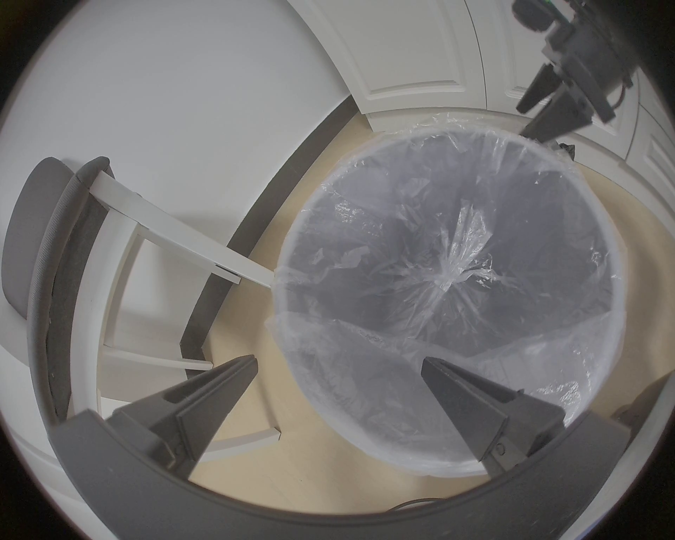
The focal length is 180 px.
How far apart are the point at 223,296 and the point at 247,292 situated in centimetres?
14.3

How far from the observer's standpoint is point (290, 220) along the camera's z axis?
0.597 m

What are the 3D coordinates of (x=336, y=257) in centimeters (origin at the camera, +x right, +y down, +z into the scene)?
(0.0, -1.3, 17.0)

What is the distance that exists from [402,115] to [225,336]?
36.75 inches

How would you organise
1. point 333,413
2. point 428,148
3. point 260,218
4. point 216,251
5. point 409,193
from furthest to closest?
1. point 260,218
2. point 216,251
3. point 409,193
4. point 428,148
5. point 333,413

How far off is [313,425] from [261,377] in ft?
0.599

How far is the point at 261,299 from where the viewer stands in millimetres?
513

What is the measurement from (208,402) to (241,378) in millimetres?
25

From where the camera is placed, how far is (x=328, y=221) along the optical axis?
16.2cm

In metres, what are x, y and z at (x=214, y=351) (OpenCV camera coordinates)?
(-0.439, 0.288, 0.545)

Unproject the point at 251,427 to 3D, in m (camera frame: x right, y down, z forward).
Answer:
(-0.226, 0.409, 0.355)

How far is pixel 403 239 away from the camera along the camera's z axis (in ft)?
0.639

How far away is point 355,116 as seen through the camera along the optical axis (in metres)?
0.707

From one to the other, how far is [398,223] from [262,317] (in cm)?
44.2

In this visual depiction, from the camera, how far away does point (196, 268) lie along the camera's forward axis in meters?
0.512

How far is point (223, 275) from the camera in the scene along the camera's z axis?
552 millimetres

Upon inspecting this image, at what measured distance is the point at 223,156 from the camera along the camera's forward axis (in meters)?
0.450

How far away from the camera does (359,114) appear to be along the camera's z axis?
70.2 centimetres

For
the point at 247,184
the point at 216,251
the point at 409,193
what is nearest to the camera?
the point at 409,193

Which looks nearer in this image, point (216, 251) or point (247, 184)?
point (216, 251)

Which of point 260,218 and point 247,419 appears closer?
point 247,419

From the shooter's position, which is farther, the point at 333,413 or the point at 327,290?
the point at 327,290

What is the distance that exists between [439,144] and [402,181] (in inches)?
1.85
